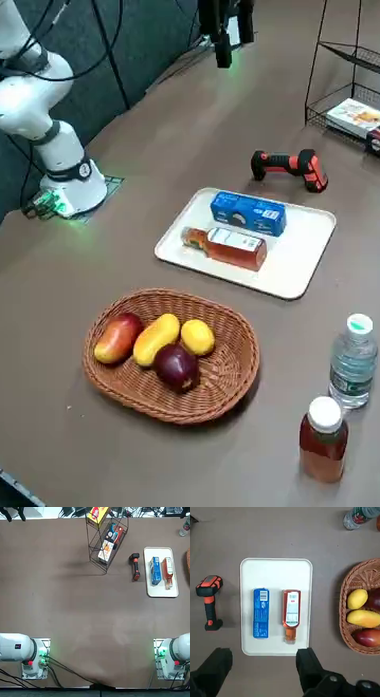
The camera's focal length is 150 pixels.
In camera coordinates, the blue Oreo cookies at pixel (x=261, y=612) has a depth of 52.7 cm.
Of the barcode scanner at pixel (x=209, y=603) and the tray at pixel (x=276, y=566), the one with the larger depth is the tray.
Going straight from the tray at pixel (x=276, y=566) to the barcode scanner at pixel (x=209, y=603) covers 26.6 cm.
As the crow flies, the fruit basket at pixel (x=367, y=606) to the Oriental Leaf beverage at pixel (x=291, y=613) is 29.4 cm.
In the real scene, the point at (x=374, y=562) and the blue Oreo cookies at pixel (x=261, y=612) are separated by 42.5 cm, point to point.
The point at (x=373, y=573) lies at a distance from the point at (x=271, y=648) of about 48.1 cm.
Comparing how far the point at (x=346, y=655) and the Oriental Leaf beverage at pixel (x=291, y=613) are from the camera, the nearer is the Oriental Leaf beverage at pixel (x=291, y=613).
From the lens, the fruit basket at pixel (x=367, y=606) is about 59.0 cm away.
